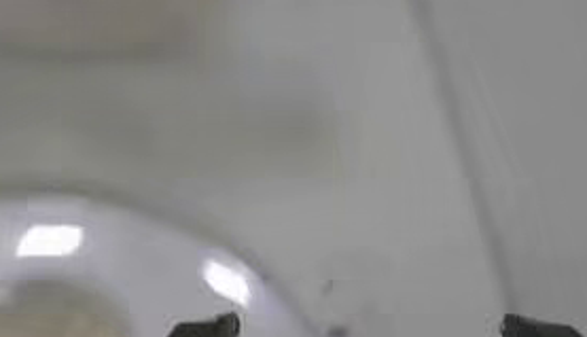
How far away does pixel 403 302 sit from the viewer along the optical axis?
1.408ft

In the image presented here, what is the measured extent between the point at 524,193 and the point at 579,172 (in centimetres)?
5.1

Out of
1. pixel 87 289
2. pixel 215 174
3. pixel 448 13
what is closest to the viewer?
pixel 87 289

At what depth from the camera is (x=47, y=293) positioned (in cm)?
35.0

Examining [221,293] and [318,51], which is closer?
[221,293]

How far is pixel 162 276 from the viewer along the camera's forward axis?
1.227 feet

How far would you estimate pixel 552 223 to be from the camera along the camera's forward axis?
49.8cm

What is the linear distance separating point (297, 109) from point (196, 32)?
7.8 cm

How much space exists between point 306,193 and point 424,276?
0.312 feet

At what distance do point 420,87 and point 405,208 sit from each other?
9.2 cm

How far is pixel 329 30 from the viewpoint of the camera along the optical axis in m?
0.473

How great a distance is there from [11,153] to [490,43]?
1.151 ft

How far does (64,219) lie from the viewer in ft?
1.186

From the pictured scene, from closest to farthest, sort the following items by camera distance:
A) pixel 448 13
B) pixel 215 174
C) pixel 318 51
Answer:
pixel 215 174 < pixel 318 51 < pixel 448 13

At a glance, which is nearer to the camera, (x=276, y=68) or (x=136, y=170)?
(x=136, y=170)

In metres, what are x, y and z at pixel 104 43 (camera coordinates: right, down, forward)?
(-0.108, -0.072, 0.407)

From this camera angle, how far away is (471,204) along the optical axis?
18.70 inches

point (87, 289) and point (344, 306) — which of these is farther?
point (344, 306)

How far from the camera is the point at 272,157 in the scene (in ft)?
1.392

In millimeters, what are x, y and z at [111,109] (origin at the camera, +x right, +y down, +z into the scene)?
(-101, -33, 394)

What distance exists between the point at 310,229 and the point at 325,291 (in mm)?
37

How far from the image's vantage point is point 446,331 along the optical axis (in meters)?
0.435

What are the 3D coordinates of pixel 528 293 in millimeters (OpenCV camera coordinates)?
(163, 86, 471)
